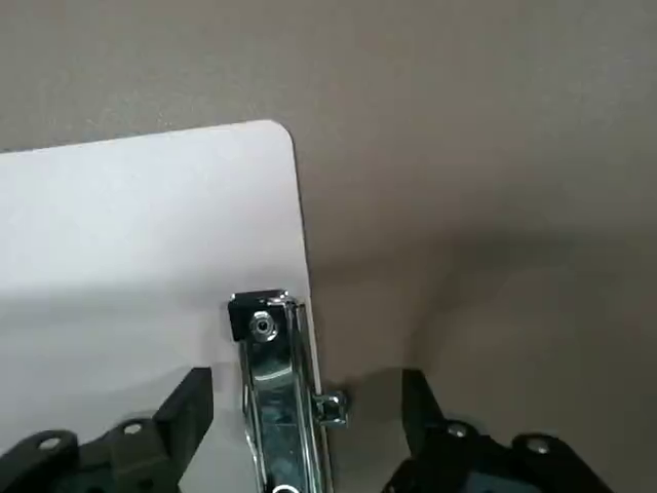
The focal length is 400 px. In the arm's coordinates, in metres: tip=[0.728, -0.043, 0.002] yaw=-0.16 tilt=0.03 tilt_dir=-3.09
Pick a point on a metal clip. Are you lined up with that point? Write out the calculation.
Metal clip: at (283, 410)
Going straight down, the gripper lands at: (309, 381)
Gap right in the image ≈ -0.008 m
Gap up in the image ≈ -0.006 m
Image right, in the arm's axes = (cos(yaw), sin(yaw)) = (cos(-0.16), sin(-0.16)) = (0.987, -0.159)
Image up, in the arm's axes = (-sin(yaw), cos(yaw)) = (0.159, 0.987)
Move = gap right · image right + gap up · image up = -0.008 · (0.987, -0.159) + (-0.006) · (0.159, 0.987) = (-0.009, -0.005) m
Goal = tip + move = (0.728, -0.043) + (-0.009, -0.005) = (0.719, -0.048) m
Length of the move = √((-0.009)² + (-0.005)²) = 0.010 m
Lined up (within 0.02 m)? 0.010 < 0.02, so yes
